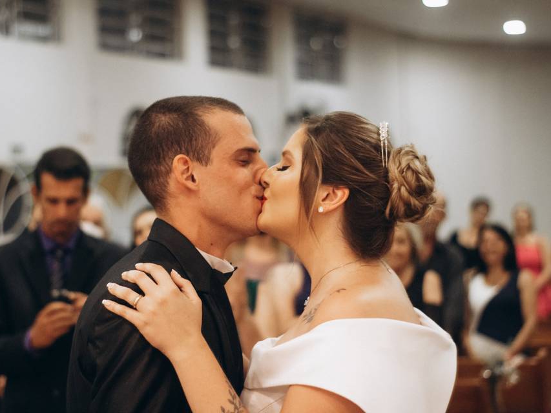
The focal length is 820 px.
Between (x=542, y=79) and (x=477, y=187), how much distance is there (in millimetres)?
1910

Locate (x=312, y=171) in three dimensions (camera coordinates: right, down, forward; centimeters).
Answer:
(10, -9, 214)

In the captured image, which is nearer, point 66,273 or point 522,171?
point 66,273

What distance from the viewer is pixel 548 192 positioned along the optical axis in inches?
207

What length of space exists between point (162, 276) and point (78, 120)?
7.84 meters

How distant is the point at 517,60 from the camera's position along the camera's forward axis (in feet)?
14.8

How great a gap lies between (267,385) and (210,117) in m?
0.71

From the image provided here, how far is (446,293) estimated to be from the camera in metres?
4.78

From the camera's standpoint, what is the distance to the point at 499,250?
6.08m

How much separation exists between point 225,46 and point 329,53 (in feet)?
5.40

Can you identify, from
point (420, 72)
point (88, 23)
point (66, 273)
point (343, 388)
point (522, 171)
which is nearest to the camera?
point (343, 388)

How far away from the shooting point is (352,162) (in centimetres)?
211

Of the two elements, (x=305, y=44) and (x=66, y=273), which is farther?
(x=305, y=44)

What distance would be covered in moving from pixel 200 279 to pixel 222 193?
24 cm

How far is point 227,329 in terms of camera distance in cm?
208

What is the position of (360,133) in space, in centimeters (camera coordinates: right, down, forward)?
(22, -19, 215)

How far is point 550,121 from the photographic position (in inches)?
178

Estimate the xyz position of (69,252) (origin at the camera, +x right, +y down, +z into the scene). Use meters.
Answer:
(-0.80, 0.18, 3.16)

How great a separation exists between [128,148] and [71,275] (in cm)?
99

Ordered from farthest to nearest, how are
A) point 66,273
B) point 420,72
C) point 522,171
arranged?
1. point 420,72
2. point 522,171
3. point 66,273

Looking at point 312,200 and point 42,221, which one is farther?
point 42,221

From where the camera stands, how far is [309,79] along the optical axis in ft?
41.2

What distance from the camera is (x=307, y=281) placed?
179 inches
